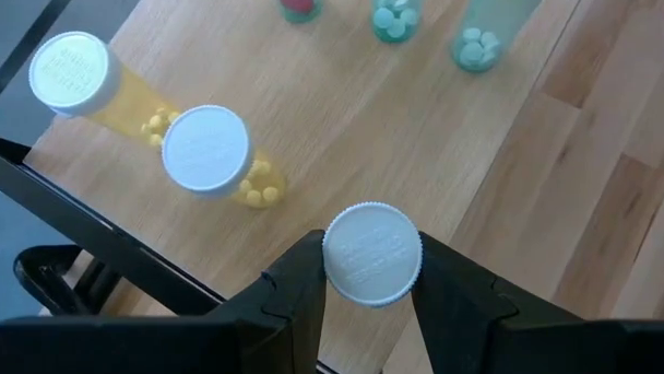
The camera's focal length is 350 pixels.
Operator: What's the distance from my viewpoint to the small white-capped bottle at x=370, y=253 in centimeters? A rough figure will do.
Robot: Roughly 9 cm.
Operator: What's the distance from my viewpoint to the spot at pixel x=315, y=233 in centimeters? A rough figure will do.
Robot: Roughly 10 cm.
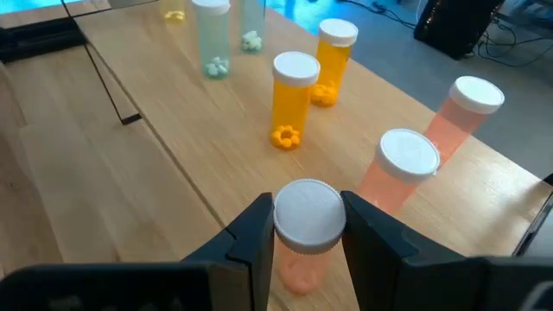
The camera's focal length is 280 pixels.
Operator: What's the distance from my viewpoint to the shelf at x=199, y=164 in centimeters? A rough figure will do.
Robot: Roughly 18 cm.
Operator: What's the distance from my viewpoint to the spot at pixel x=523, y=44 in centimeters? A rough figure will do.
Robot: Roughly 251 cm.
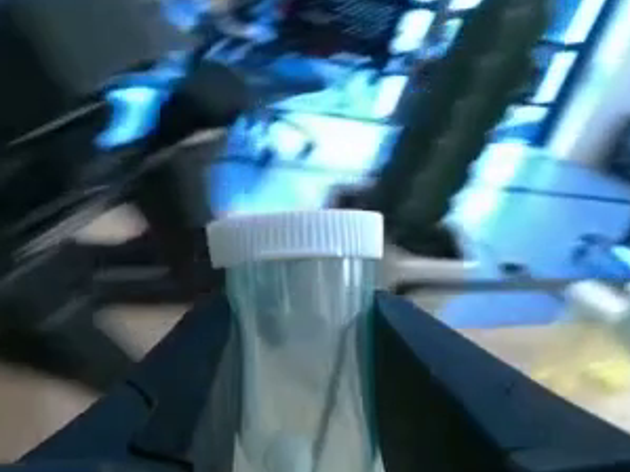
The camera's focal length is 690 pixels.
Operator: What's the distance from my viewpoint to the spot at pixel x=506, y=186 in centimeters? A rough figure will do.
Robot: Roughly 439 cm.
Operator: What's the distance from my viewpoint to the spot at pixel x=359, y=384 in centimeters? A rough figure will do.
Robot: Roughly 10 cm.
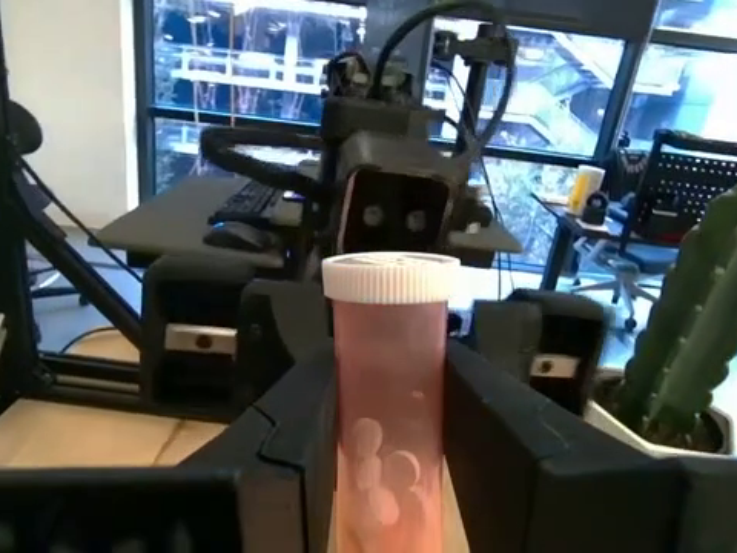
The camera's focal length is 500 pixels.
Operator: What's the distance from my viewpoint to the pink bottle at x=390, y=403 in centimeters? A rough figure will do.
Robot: Roughly 10 cm.
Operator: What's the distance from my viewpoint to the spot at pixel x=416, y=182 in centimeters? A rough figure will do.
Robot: Roughly 21 cm.
